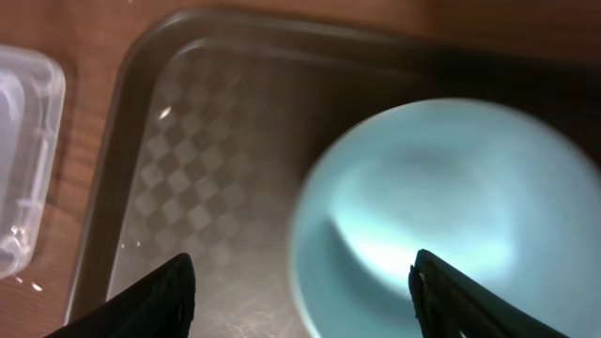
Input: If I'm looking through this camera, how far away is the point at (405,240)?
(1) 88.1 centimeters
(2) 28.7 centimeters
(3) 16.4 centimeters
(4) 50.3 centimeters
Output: 3
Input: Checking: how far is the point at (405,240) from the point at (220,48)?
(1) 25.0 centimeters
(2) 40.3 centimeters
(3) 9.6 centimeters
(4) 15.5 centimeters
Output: 4
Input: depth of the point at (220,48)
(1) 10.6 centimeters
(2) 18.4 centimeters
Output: 2
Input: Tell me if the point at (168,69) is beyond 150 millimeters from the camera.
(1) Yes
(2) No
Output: 1
